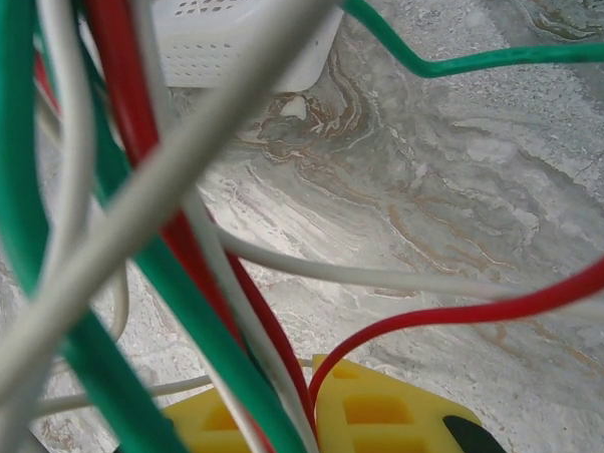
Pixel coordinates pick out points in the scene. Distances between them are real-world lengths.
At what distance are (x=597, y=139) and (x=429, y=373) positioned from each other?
143 mm

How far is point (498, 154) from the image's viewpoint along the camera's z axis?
0.689 ft

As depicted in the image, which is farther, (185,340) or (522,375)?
(185,340)

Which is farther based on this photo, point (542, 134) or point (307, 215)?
point (307, 215)

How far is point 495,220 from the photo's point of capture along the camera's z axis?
20.0 centimetres

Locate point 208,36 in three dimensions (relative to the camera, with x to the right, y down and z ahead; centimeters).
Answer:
(-4.3, -8.7, 17.9)

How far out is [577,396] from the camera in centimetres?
16.5

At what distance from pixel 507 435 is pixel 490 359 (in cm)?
3.2

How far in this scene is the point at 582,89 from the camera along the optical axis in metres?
0.20

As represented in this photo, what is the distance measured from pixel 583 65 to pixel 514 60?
34 millimetres

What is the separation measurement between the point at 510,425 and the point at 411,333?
0.06 metres

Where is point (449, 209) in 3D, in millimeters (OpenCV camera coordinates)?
(80, -9, 211)

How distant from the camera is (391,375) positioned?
7.78 inches

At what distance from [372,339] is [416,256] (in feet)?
0.17

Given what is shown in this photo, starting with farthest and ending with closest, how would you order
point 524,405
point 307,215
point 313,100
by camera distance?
point 313,100, point 307,215, point 524,405

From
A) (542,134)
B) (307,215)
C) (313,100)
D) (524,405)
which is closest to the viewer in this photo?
(524,405)

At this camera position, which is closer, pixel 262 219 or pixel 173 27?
pixel 173 27

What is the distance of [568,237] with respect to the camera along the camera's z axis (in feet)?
0.60

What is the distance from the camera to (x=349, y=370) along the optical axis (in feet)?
0.27

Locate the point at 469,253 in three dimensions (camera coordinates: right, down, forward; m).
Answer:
(0.086, 0.014, 0.201)

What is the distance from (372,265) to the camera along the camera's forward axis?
220 mm

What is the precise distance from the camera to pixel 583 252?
7.08 inches

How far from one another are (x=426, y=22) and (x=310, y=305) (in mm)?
198
